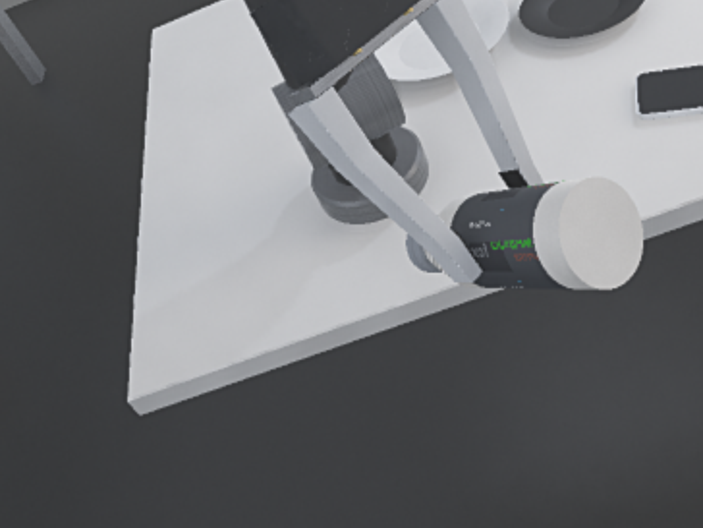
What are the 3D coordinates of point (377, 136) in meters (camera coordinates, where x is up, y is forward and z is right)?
(0.132, 0.890, 0.027)

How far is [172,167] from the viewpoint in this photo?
113.5 centimetres

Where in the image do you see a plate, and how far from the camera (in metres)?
(582,0), 1.053 metres

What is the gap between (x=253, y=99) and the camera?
1173 mm

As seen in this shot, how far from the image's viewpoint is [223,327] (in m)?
0.91

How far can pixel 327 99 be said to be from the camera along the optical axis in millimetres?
356

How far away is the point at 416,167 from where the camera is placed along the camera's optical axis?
3.015 ft

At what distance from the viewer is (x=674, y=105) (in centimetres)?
88.2

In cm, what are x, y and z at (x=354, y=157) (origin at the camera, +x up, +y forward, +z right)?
(4.5, 36.3, 0.1)

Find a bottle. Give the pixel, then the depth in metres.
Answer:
(545, 236), 0.354 metres

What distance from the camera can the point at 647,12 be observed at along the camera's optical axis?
1.00 m

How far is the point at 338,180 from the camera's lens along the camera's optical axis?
939 millimetres

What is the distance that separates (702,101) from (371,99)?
330 millimetres
